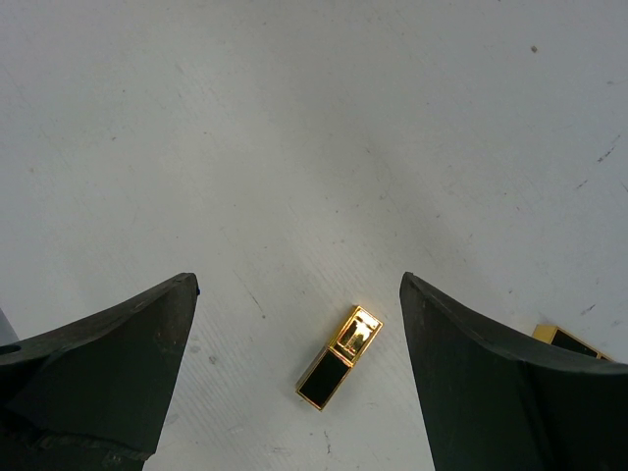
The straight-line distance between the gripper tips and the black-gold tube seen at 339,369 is 5in.
